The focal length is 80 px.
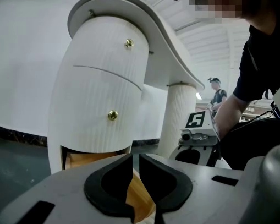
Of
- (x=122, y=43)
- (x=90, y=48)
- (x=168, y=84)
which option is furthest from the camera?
(x=168, y=84)

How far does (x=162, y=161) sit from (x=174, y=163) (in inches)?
0.55

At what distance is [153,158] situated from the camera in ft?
0.287

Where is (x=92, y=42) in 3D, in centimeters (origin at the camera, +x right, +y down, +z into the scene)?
(-12.7, -19.6, 16.9)

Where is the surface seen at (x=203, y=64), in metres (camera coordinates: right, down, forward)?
(2.234, -1.637, 2.297)

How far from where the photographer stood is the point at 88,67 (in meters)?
0.170

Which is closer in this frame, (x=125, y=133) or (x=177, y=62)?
(x=125, y=133)

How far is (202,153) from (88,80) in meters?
0.308

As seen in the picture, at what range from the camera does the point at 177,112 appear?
66.9 centimetres

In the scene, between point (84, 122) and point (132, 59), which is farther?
point (132, 59)

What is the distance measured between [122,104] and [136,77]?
0.104 meters

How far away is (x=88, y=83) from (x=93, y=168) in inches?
7.18

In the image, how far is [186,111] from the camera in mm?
638

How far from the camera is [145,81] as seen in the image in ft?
2.538

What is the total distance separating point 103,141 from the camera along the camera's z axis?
0.641 ft

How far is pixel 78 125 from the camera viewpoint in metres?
0.168

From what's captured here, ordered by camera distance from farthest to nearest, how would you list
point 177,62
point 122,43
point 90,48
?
point 177,62
point 122,43
point 90,48

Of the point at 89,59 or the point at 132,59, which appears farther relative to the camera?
the point at 132,59

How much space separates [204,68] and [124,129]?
366.9cm

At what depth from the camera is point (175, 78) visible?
608mm

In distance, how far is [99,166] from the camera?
69 millimetres

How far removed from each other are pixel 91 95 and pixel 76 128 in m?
0.089

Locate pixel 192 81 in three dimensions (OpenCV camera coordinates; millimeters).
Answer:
(417, -237, 581)
